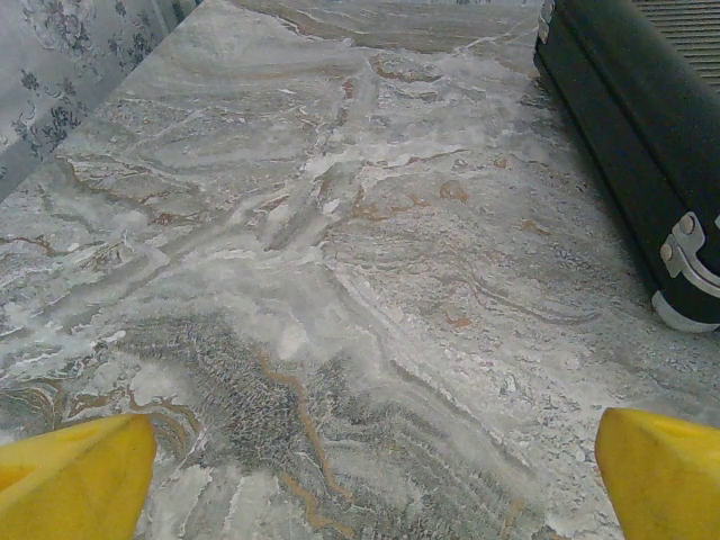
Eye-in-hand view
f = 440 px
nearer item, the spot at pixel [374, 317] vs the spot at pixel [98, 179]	spot at pixel [374, 317]
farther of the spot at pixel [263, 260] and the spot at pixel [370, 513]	spot at pixel [263, 260]
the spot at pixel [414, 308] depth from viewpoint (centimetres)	17.9
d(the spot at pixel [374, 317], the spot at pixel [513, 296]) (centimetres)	5.8
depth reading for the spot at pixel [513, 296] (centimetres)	18.0
